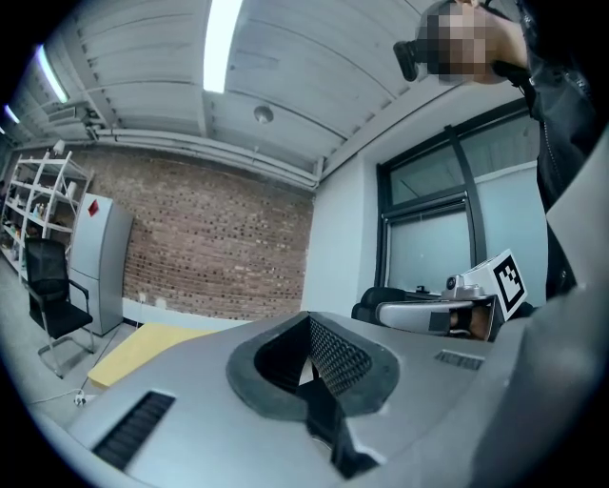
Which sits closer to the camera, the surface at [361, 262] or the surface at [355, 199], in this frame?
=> surface at [361, 262]
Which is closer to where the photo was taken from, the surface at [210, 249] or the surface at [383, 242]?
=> surface at [383, 242]
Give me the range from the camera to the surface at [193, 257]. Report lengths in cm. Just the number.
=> 156
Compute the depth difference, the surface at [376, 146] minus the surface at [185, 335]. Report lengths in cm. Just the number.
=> 76
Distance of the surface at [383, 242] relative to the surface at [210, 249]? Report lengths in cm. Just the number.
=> 207
